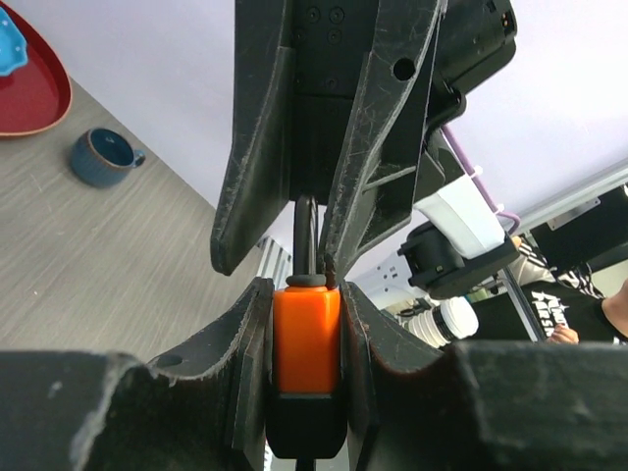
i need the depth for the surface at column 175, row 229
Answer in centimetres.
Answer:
69.9
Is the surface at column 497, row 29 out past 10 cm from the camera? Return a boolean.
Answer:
True
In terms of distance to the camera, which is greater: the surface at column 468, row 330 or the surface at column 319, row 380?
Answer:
surface at column 468, row 330
